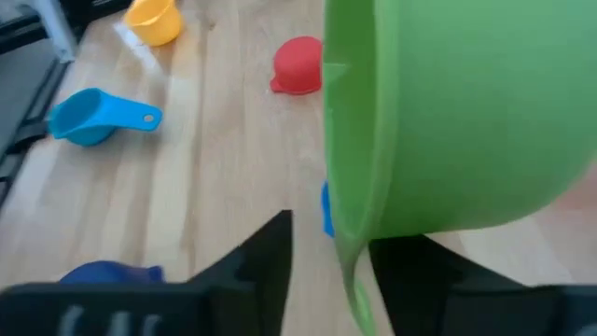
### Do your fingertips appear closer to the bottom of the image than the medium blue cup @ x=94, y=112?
Yes.

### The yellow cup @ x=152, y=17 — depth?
Approximately 16.1 in.

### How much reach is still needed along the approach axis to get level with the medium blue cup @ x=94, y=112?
Approximately 9.0 in.

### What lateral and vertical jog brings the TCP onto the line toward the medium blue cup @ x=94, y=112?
9.1 in left, then 0.0 in up.

